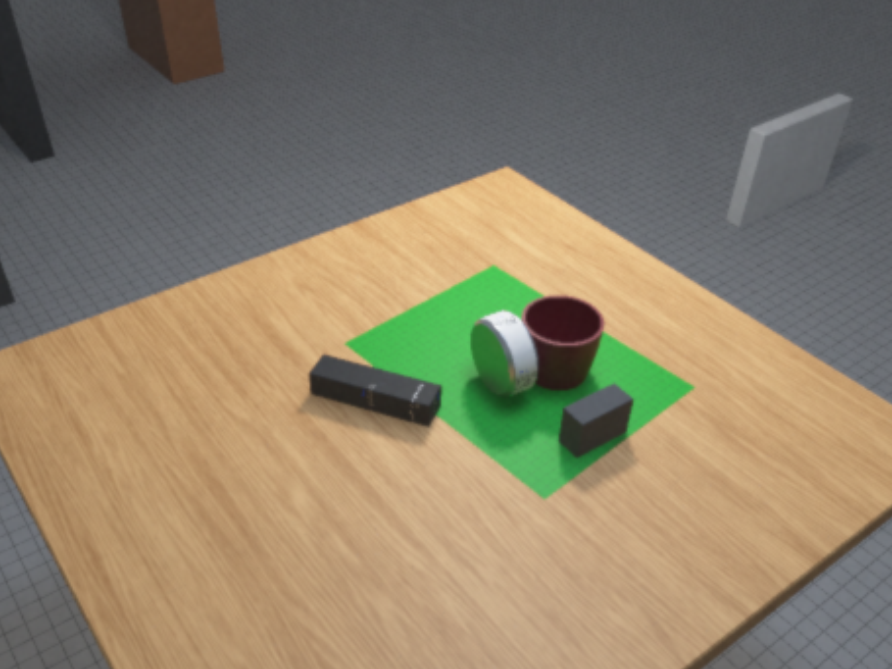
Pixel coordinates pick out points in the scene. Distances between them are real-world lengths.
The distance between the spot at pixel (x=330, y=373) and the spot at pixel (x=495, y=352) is 0.170 meters.
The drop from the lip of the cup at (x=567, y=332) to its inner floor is 0.067 meters.
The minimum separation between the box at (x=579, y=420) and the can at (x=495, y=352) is 0.056 meters.
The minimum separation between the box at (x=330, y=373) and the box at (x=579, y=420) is 0.127 meters.
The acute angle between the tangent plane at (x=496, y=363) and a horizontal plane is 89 deg.
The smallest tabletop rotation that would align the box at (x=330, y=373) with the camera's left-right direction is 20 deg.
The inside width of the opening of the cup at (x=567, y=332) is 0.079 meters.
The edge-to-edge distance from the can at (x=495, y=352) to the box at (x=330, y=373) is 0.055 meters.
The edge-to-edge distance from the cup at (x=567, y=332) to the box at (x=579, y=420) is 0.044 meters.
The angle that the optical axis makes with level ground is 39 deg.
